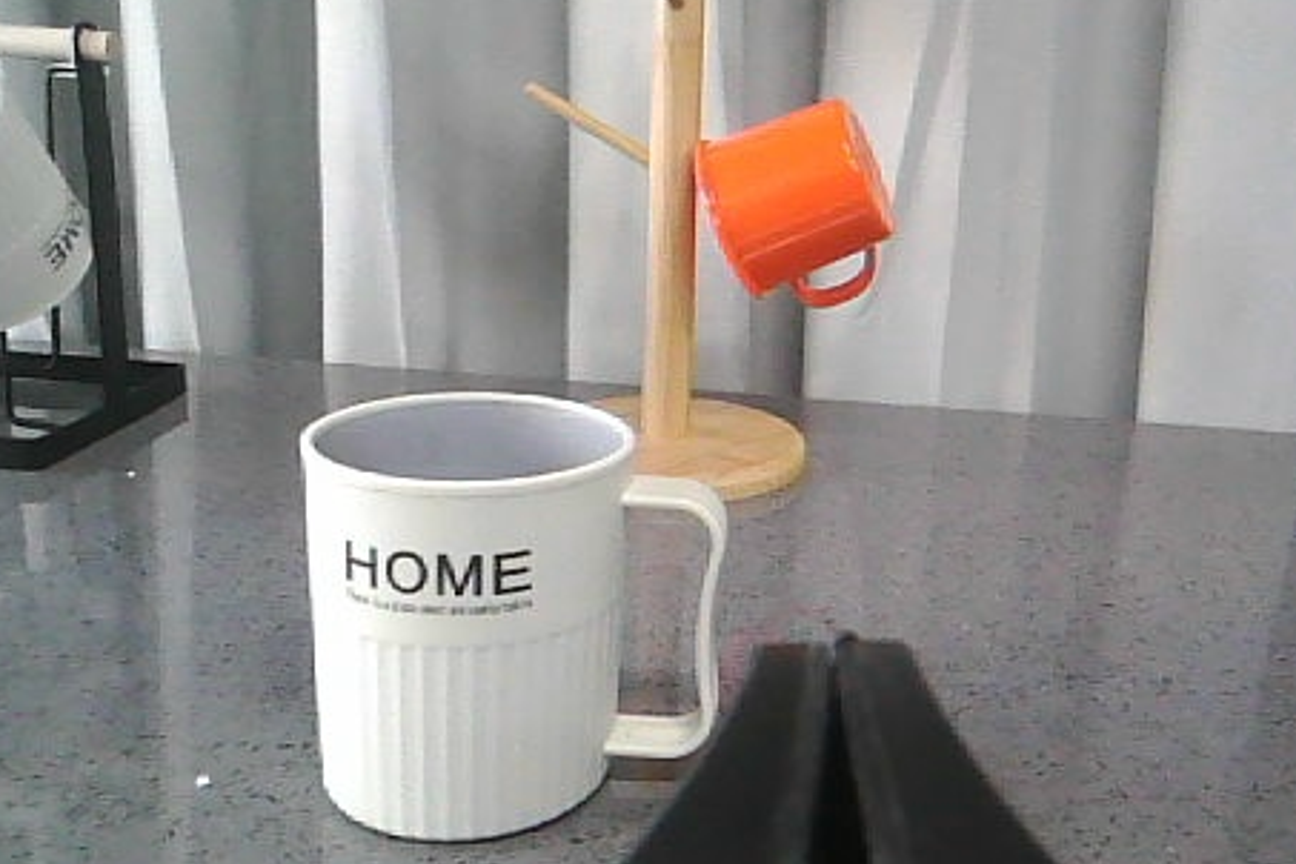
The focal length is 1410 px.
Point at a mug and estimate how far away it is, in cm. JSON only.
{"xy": [479, 613], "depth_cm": 33.5}
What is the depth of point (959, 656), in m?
0.48
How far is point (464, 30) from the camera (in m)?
0.76
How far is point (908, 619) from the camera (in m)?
0.51
